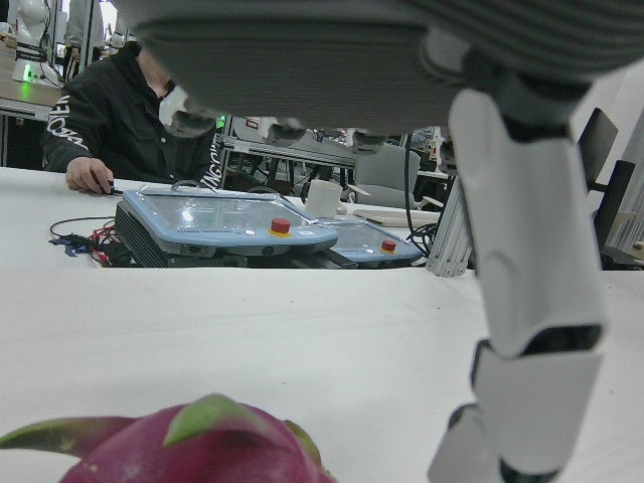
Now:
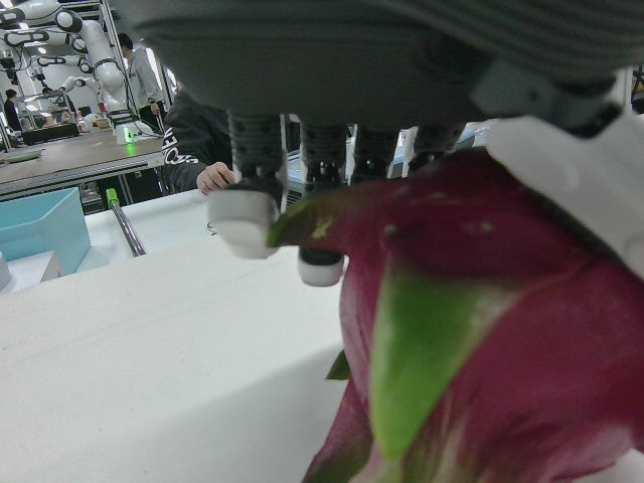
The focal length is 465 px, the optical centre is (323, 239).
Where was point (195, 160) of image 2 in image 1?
[79, 140]
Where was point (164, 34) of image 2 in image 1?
on the gripper
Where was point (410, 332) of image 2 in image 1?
out of view
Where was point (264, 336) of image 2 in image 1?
out of view
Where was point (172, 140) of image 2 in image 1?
[65, 108]
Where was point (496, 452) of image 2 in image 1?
out of view
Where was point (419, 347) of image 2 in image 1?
out of view
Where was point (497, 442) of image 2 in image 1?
out of view
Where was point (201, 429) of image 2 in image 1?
out of view
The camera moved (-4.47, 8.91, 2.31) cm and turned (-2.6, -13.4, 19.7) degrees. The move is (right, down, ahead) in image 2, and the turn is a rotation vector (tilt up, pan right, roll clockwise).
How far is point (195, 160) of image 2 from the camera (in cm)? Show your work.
Same point in image 1: (79, 140)
Lens distortion: small
Without the rotation = (79, 140) rotated by (2.6, 13.4, -19.7) degrees = (182, 192)
Parallax in y = 192 − 160 = 32 px
Pixels from centre = 192 − 239 = -47 px
Depth = (focal length × move down − pixels from centre × move ahead) ÷ parallax = (465 × 8.91 − (-47) × 2.31) ÷ 32 = (4143.15 − (-108.57)) ÷ 32 = 4251.72 ÷ 32 = 132.9 cm
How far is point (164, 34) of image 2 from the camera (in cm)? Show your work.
Same point in image 1: it moves with the camera, so can't triangulate
Estimated depth ≈ 7.8 cm
